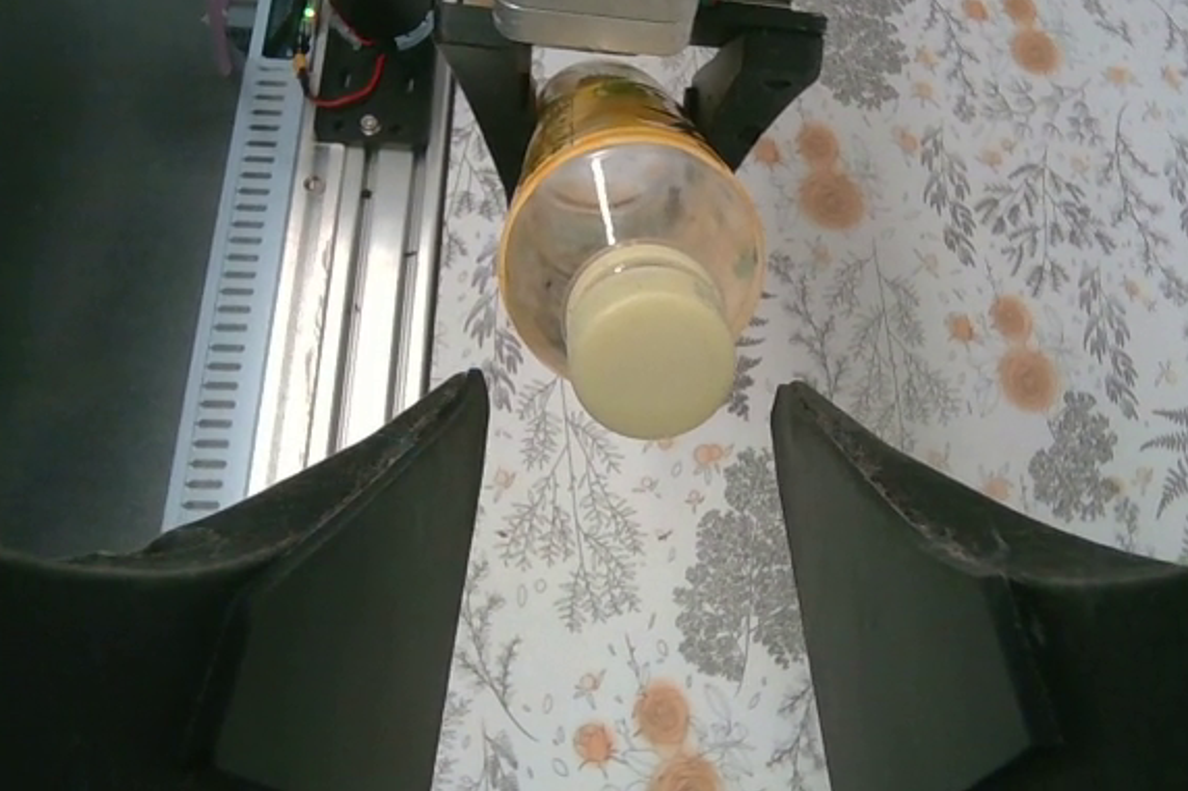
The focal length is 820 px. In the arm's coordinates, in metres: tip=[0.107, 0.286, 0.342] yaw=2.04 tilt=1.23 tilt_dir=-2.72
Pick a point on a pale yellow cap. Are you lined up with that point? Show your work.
Pale yellow cap: at (649, 341)
Going straight down, the gripper lands at: (627, 396)
Offset right in the image ~ 0.001 m
Offset up in the image ~ 0.007 m
Image right, in the arm's axes = (cos(yaw), sin(yaw)) = (cos(2.04), sin(2.04)) = (-0.452, 0.892)
Image up, in the arm's axes = (-sin(yaw), cos(yaw)) = (-0.892, -0.452)
Move = offset right * image right + offset up * image up = 0.001 * (-0.452, 0.892) + 0.007 * (-0.892, -0.452) = (-0.007, -0.002) m
Target = tip + move = (0.107, 0.286) + (-0.007, -0.002) = (0.100, 0.284) m
Length of the move = sqrt((-0.007)**2 + (-0.002)**2) = 0.007 m
Lined up (within 0.02 m)? 0.007 < 0.02, so yes
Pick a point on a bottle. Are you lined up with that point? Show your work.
Bottle: at (630, 248)
Going straight down, the gripper lands at: (627, 396)
Offset right in the image ~ -0.001 m
Offset up in the image ~ 0.026 m
Image right, in the arm's axes = (cos(yaw), sin(yaw)) = (cos(2.04), sin(2.04)) = (-0.452, 0.892)
Image up, in the arm's axes = (-sin(yaw), cos(yaw)) = (-0.892, -0.452)
Move = offset right * image right + offset up * image up = -0.001 * (-0.452, 0.892) + 0.026 * (-0.892, -0.452) = (-0.023, -0.013) m
Target = tip + move = (0.107, 0.286) + (-0.023, -0.013) = (0.084, 0.273) m
Length of the move = sqrt((-0.023)**2 + (-0.013)**2) = 0.026 m
Lined up (within 0.02 m)? 0.026 >= 0.02, so no
